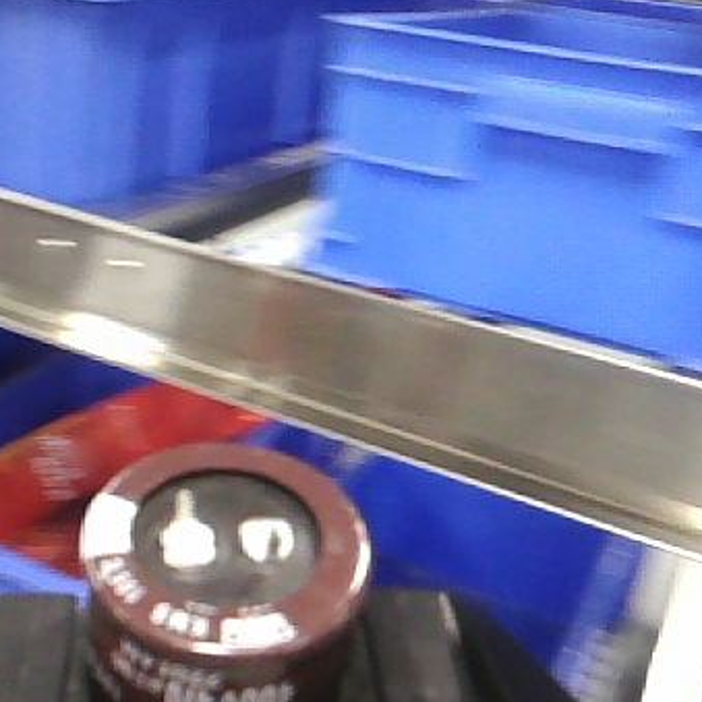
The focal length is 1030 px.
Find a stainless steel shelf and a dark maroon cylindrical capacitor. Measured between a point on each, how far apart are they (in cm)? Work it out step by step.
Stainless steel shelf: pixel (237, 328), depth ~ 67.5 cm
Dark maroon cylindrical capacitor: pixel (226, 638), depth ~ 9.8 cm
Offset in the image plane ~ 6.3 cm
Depth offset = 67.5 - 9.8 = 57.7 cm
Straight-line distance = sqrt(offset in the image plane**2 + depth offset**2) = sqrt(6.3**2 + 57.7**2) = 58.0 cm
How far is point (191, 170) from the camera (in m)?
0.833
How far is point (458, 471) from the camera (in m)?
0.619
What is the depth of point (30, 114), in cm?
73.9
